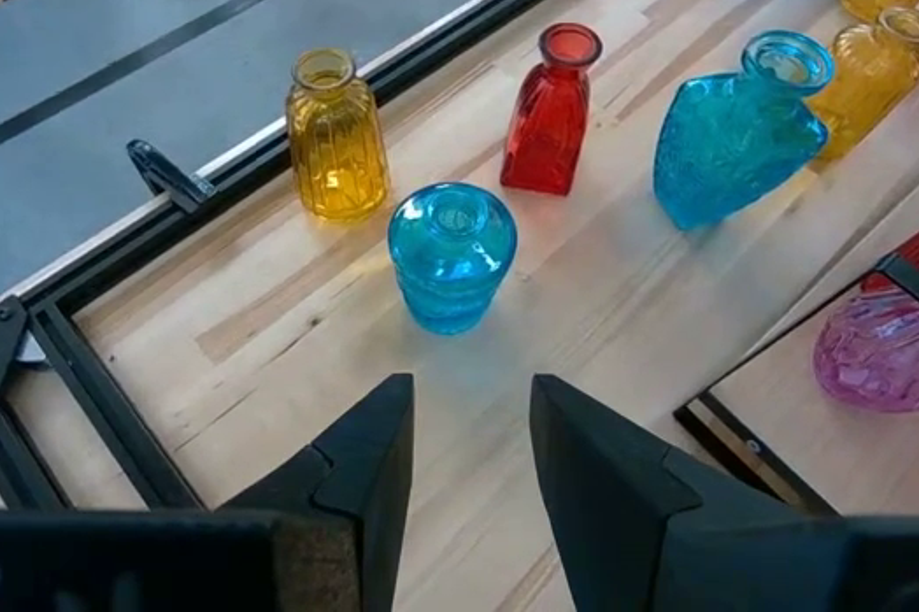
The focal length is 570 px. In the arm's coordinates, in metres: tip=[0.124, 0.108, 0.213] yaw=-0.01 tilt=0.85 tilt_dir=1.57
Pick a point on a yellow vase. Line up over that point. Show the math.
Yellow vase: at (341, 172)
Where the gripper would land: (452, 537)
Error right in the picture ≈ -0.068 m
Error up in the picture ≈ 0.210 m
Picture right, in the arm's axes = (cos(yaw), sin(yaw)) = (cos(-0.01), sin(-0.01)) = (1.000, -0.010)
Picture up, in the arm's axes = (-sin(yaw), cos(yaw)) = (0.010, 1.000)
Move = error right × picture right + error up × picture up = -0.068 × (1.000, -0.010) + 0.210 × (0.010, 1.000) = (-0.066, 0.211) m
Goal = tip + move = (0.124, 0.108) + (-0.066, 0.211) = (0.058, 0.319) m
Distance to move = √((-0.066)² + 0.211²) = 0.221 m
Lined up before moving (within 0.02 m)? 0.221 ≥ 0.02, so no
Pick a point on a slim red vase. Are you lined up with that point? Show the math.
Slim red vase: at (551, 109)
Where the gripper would land: (452, 537)
Error right in the picture ≈ 0.066 m
Error up in the picture ≈ 0.242 m
Picture right, in the arm's axes = (cos(yaw), sin(yaw)) = (cos(-0.01), sin(-0.01)) = (1.000, -0.010)
Picture up, in the arm's axes = (-sin(yaw), cos(yaw)) = (0.010, 1.000)
Move = error right × picture right + error up × picture up = 0.066 × (1.000, -0.010) + 0.242 × (0.010, 1.000) = (0.068, 0.241) m
Goal = tip + move = (0.124, 0.108) + (0.068, 0.241) = (0.192, 0.349) m
Distance to move = √(0.068² + 0.241²) = 0.250 m
Lined up (within 0.02 m)? 0.250 ≥ 0.02, so no
